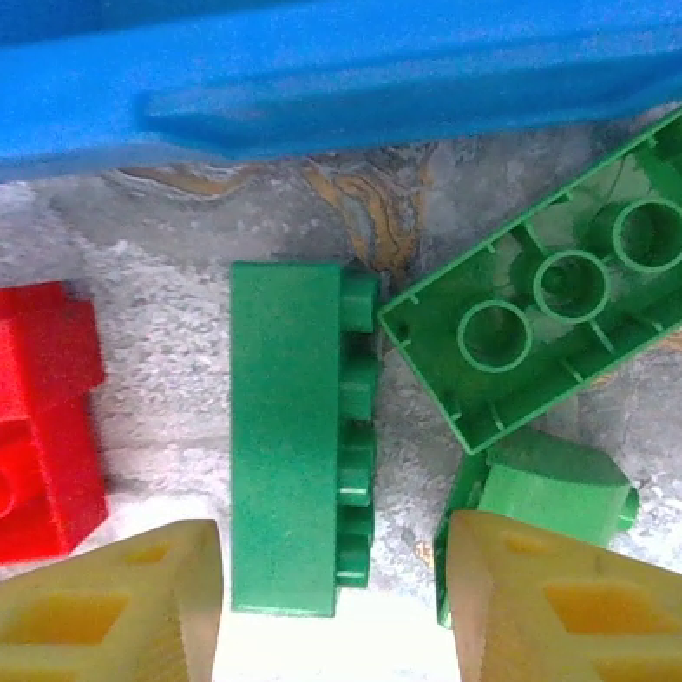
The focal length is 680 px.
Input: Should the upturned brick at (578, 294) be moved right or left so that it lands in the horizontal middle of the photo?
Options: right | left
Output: left
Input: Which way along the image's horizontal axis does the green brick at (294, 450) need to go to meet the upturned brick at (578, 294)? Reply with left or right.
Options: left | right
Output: right
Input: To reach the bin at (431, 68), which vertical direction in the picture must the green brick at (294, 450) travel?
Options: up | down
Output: up
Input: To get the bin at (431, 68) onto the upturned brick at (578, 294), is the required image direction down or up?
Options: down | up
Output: down
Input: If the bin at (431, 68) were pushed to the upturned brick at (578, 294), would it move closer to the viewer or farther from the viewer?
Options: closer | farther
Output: farther
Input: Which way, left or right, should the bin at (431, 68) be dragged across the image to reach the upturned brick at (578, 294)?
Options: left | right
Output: right
